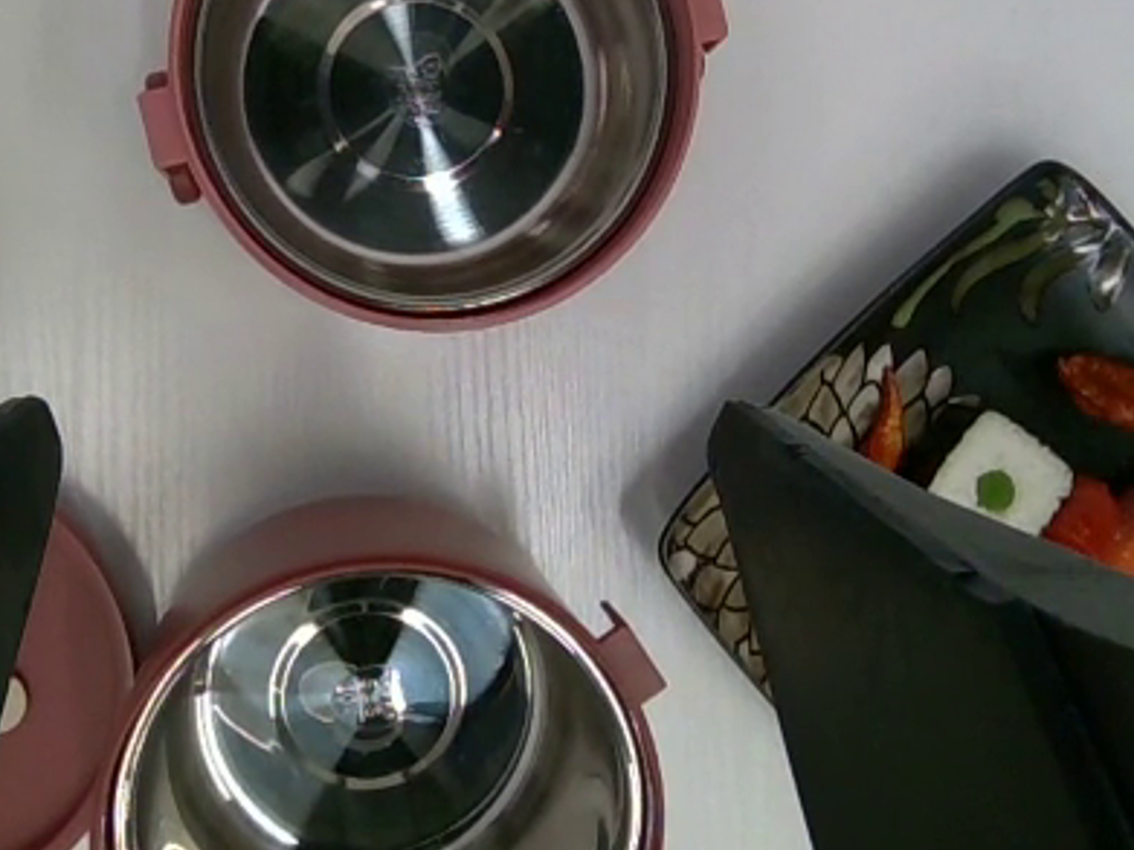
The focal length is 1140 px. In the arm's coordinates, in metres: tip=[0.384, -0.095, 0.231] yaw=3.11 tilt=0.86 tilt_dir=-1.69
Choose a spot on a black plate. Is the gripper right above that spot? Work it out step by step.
Black plate: pixel (1045, 277)
Spot straight below the gripper: (327, 338)
Offset right in the image: about 0.234 m
Offset up in the image: about 0.022 m
Image right, in the arm's axes = (cos(yaw), sin(yaw)) = (cos(3.11), sin(3.11)) = (-1.000, 0.032)
Image up, in the arm's axes = (-sin(yaw), cos(yaw)) = (-0.032, -1.000)
Move = offset right * image right + offset up * image up = 0.234 * (-1.000, 0.032) + 0.022 * (-0.032, -1.000) = (-0.235, -0.015) m
Target = tip + move = (0.384, -0.095) + (-0.235, -0.015) = (0.149, -0.110) m
Distance to move = sqrt((-0.235)^2 + (-0.015)^2) = 0.235 m
Lined up (within 0.02 m)? 0.235 >= 0.02, so no
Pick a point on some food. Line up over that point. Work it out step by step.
Food: pixel (1115, 393)
Spot straight below the gripper: (327, 338)
Offset right in the image: about 0.258 m
Offset up in the image: about -0.015 m
Image right, in the arm's axes = (cos(yaw), sin(yaw)) = (cos(3.11), sin(3.11)) = (-1.000, 0.032)
Image up, in the arm's axes = (-sin(yaw), cos(yaw)) = (-0.032, -1.000)
Move = offset right * image right + offset up * image up = 0.258 * (-1.000, 0.032) + (-0.015) * (-0.032, -1.000) = (-0.258, 0.023) m
Target = tip + move = (0.384, -0.095) + (-0.258, 0.023) = (0.126, -0.072) m
Distance to move = sqrt((-0.258)^2 + 0.023^2) = 0.259 m
Lined up to begin with (within 0.02 m)? 0.259 >= 0.02, so no
